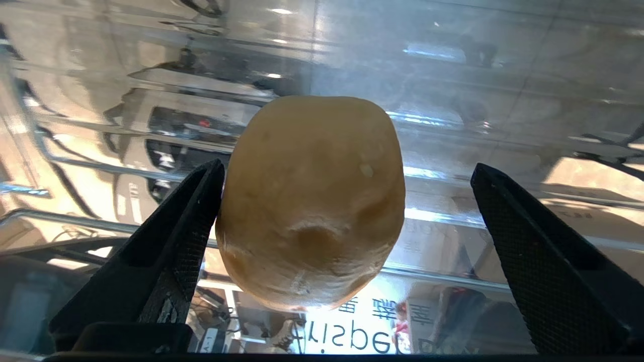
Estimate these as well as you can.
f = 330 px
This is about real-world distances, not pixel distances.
point-to-point distance the spot at pixel (368, 318)–the spot at pixel (361, 308): 0.5 centimetres.
depth to the spot at pixel (361, 308): 16.1 centimetres.
the spot at pixel (368, 318) depth from viewpoint: 15.9 centimetres.
